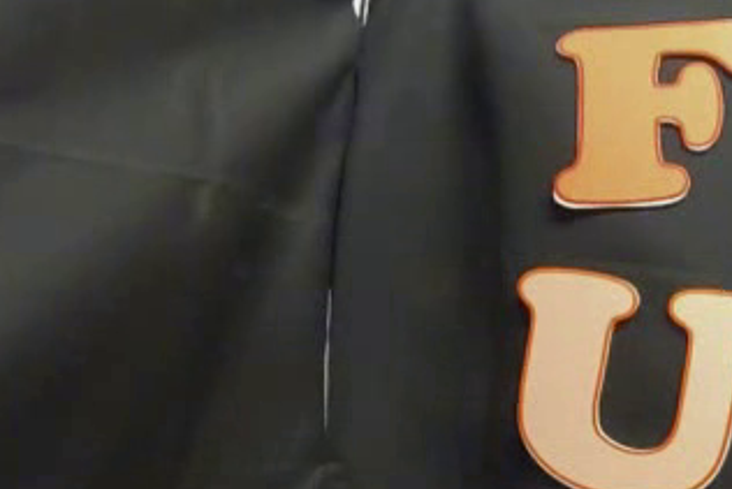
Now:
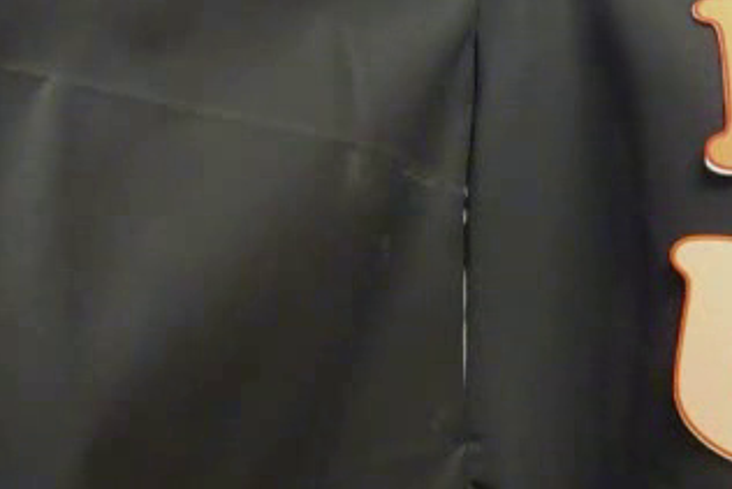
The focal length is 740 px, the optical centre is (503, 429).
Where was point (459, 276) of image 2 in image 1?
[323, 304]
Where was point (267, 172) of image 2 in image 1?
[114, 206]
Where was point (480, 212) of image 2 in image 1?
[347, 242]
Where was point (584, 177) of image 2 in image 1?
[446, 210]
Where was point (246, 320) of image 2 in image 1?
[85, 340]
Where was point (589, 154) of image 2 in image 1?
[453, 187]
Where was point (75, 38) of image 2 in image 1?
out of view
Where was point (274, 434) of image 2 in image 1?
[111, 444]
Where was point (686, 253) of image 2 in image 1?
[532, 285]
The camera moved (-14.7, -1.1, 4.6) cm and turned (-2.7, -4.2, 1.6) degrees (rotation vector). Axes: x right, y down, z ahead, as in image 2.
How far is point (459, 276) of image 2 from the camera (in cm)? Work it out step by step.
Same point in image 1: (323, 304)
Lens distortion: too large to triangulate
Depth by eye ≈ 114.4 cm
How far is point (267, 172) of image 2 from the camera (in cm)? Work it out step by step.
Same point in image 1: (114, 206)
Lens distortion: too large to triangulate
Depth by eye ≈ 66.8 cm
